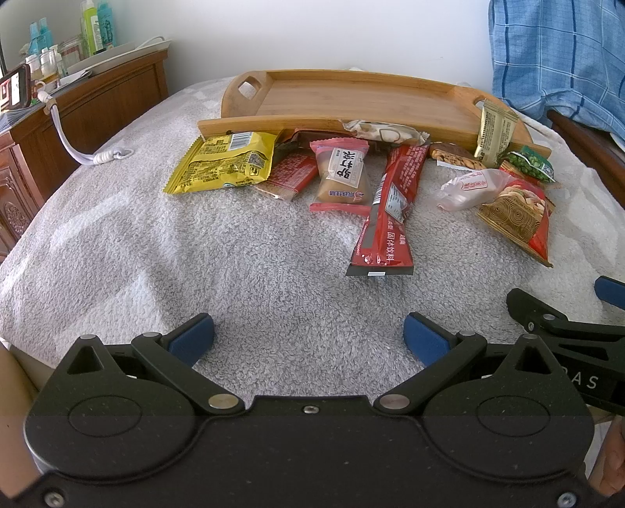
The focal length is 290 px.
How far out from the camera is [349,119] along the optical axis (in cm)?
21.7

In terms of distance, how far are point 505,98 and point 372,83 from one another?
0.41 meters

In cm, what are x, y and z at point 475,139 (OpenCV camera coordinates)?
(15.8, -10.3, 23.5)

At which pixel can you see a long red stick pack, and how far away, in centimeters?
(385, 219), 17.1 centimeters

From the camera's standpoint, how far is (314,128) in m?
0.23

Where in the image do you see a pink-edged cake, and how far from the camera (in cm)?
[342,176], 19.3 cm

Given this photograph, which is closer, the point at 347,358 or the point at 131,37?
the point at 347,358

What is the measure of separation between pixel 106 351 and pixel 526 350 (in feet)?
0.44

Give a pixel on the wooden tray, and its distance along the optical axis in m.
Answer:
(352, 96), 0.344 m

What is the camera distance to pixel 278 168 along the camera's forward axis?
0.713 ft

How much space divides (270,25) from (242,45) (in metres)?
0.08

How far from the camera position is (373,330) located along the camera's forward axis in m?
0.14

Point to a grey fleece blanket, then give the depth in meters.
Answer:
[242, 250], 0.175 meters

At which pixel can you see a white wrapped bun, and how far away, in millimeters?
[471,188], 167 millimeters

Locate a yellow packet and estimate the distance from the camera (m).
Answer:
(223, 166), 0.198 m

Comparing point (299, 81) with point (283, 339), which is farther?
point (299, 81)

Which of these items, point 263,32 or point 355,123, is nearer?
point 355,123

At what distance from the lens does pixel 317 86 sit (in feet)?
1.25

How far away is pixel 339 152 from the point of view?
0.661ft

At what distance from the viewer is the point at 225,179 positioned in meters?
0.20

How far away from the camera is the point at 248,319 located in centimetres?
14.7

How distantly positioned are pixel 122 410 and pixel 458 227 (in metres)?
0.21

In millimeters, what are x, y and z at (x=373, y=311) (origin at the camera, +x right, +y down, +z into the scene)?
(33, 34, 150)
